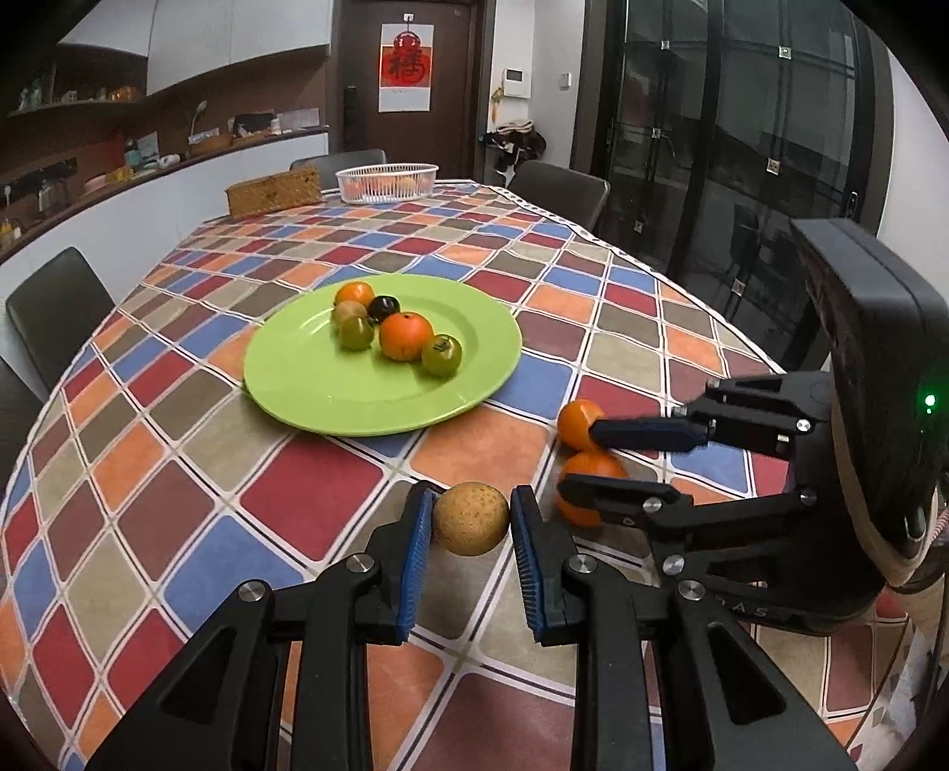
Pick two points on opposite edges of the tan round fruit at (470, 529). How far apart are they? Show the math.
True size ≈ 2.5 cm
Opposite edges: (470, 482), (470, 556)
Size in the image = 556 − 482 = 74 px
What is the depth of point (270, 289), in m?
0.374
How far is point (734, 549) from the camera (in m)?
0.092
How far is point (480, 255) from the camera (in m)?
0.463
